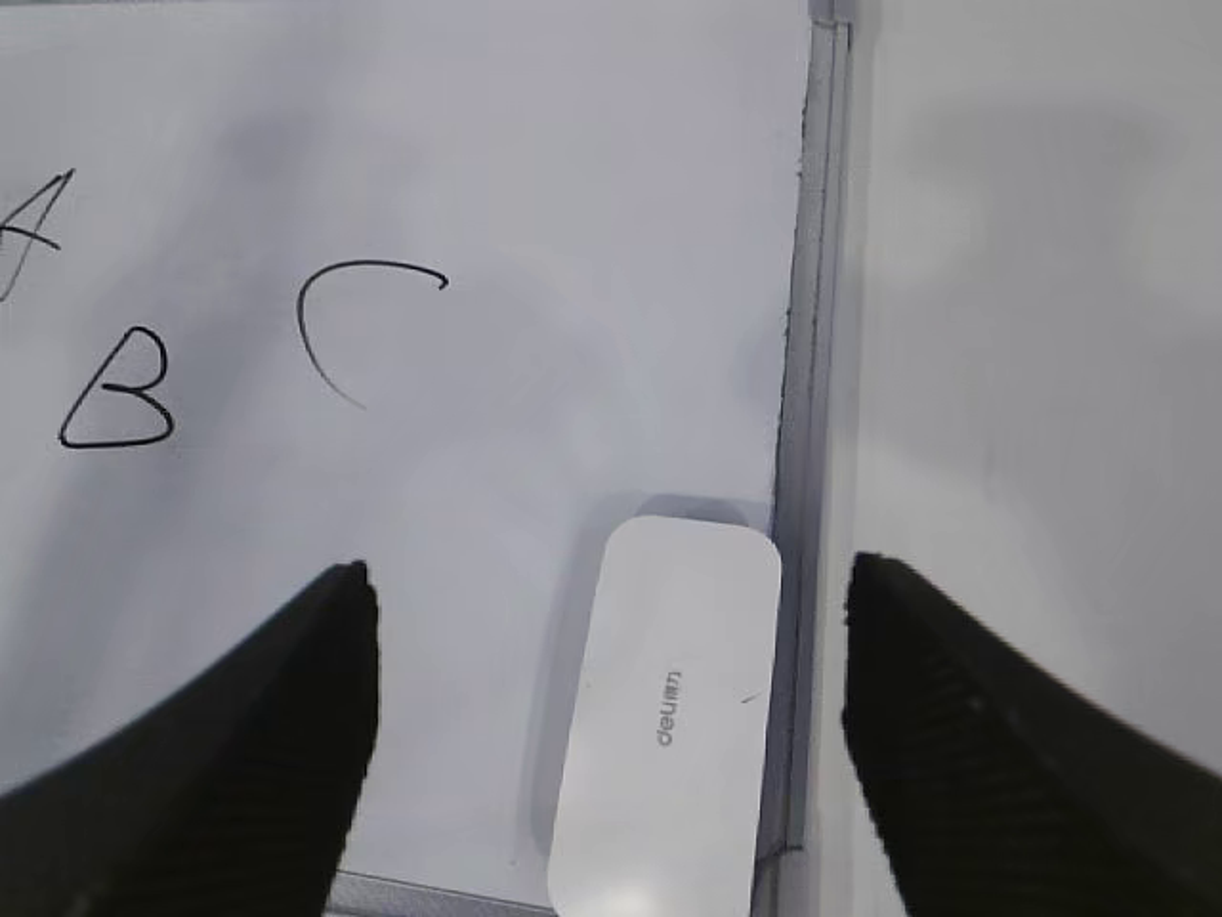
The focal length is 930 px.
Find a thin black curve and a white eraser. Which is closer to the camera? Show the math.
Thin black curve: at (363, 262), depth ≈ 42.6 cm
White eraser: at (663, 765), depth ≈ 29.0 cm
Compare the depths: 29.0 < 42.6
Closer to the camera: white eraser
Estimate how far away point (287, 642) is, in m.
0.094
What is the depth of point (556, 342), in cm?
39.5
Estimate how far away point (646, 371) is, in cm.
38.3
